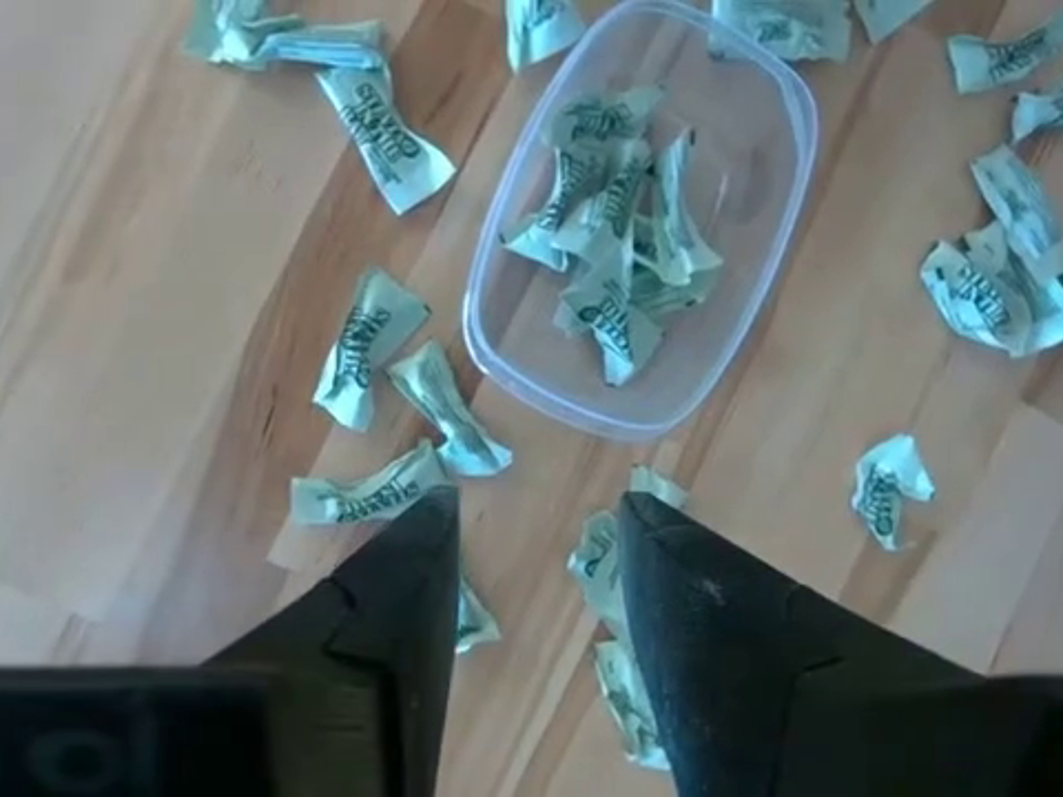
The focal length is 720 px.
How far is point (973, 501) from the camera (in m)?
0.318
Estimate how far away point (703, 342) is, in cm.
29.9
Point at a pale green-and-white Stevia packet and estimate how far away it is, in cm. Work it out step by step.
Pixel: (386, 313)
Opposite edges: (330, 416), (400, 285)
Size in pixels = √((400 − 330)² + (416 − 285)²) = 149 px
True size ≈ 5.7 cm
Depth = focal length × true size ÷ size in pixels = 720 × 5.7 ÷ 149 = 27.5 cm
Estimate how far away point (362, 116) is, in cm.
27.0
